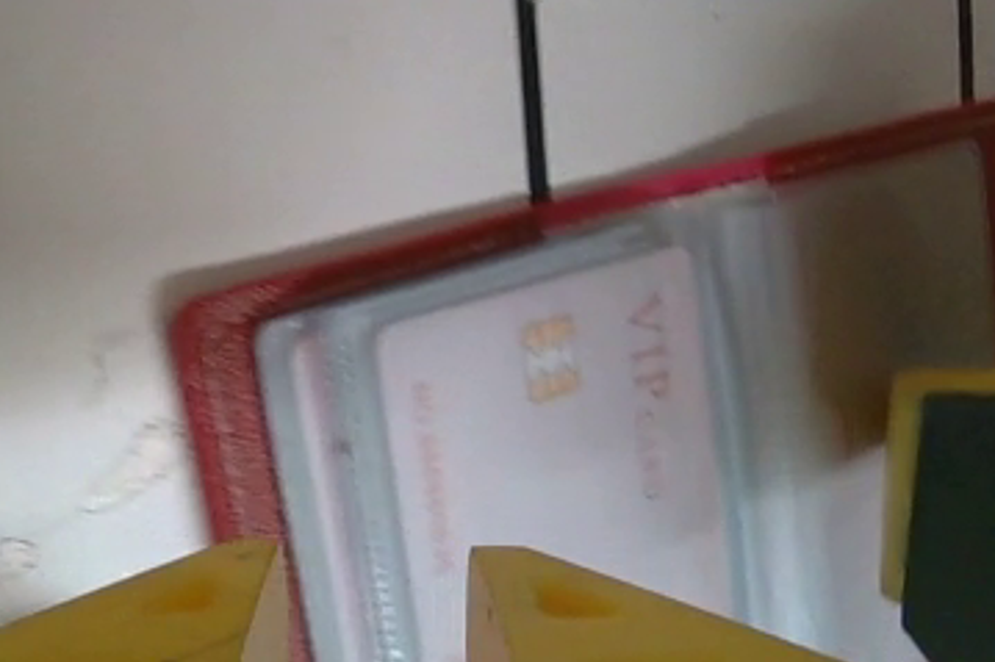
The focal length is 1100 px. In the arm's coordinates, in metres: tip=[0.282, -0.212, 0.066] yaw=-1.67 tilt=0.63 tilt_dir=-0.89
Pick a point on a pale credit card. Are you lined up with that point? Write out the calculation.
Pale credit card: pixel (575, 414)
Going straight down, the gripper lands at: (175, 445)
Offset right in the image ≈ 0.059 m
Offset up in the image ≈ 0.000 m
Image right, in the arm's axes = (cos(yaw), sin(yaw)) = (cos(-1.67), sin(-1.67)) = (-0.099, -0.995)
Image up, in the arm's axes = (-sin(yaw), cos(yaw)) = (0.995, -0.099)
Move = offset right × image right + offset up × image up = 0.059 × (-0.099, -0.995) + 0.000 × (0.995, -0.099) = (-0.006, -0.059) m
Goal = tip + move = (0.282, -0.212) + (-0.006, -0.059) = (0.276, -0.271) m
Length of the move = √((-0.006)² + (-0.059)²) = 0.059 m
Lined up (within 0.02 m)? 0.059 ≥ 0.02, so no
